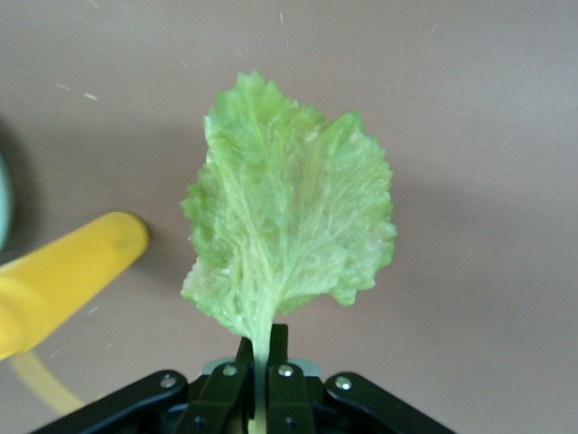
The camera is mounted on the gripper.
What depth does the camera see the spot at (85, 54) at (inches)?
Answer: Close to 10.8 inches.
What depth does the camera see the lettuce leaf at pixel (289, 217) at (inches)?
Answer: Close to 5.9 inches.
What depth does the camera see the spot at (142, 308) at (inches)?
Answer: Close to 13.5 inches.
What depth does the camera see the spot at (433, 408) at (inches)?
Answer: Close to 14.3 inches.
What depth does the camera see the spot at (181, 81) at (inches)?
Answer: Close to 10.9 inches.
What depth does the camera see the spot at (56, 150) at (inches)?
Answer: Close to 11.8 inches.
